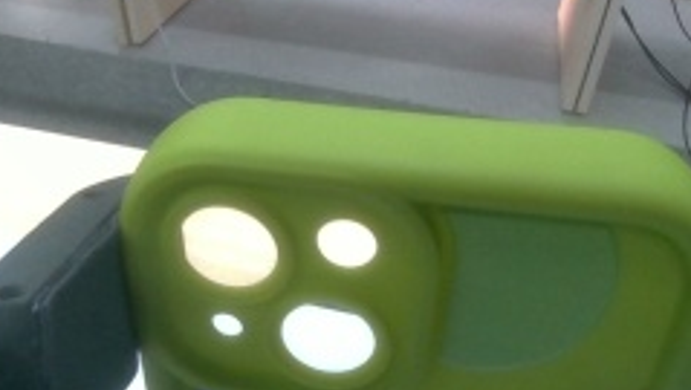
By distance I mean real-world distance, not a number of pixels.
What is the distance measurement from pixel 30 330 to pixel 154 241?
0.02 m

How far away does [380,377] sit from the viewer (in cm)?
8.6

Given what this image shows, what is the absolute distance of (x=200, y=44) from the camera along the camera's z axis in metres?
1.77

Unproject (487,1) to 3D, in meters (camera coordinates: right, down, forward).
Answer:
(0.479, -0.658, 2.106)

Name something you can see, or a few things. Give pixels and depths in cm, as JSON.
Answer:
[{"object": "lime-green phone case", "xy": [417, 307], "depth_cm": 8.1}]

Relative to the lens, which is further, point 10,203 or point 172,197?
point 10,203

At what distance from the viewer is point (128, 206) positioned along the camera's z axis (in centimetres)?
8.2

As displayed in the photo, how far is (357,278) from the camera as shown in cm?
8.1

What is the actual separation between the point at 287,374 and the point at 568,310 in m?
0.04

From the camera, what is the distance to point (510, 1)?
2.12 meters

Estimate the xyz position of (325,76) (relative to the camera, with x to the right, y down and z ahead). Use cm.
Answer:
(-5.6, -32.2, 169.0)

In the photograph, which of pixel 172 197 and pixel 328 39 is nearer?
pixel 172 197

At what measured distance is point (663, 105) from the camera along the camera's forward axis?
1.65 m

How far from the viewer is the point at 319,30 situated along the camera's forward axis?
1886 mm

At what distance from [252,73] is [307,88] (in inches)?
6.25

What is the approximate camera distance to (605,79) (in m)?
1.74

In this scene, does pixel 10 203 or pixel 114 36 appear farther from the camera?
pixel 114 36

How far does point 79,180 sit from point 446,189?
1.036ft
